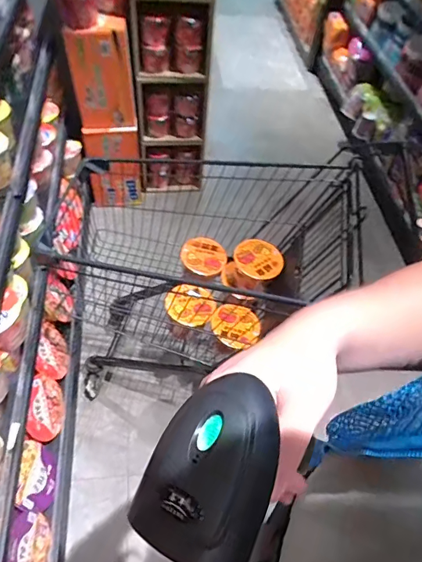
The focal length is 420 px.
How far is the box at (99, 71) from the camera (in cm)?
156.7
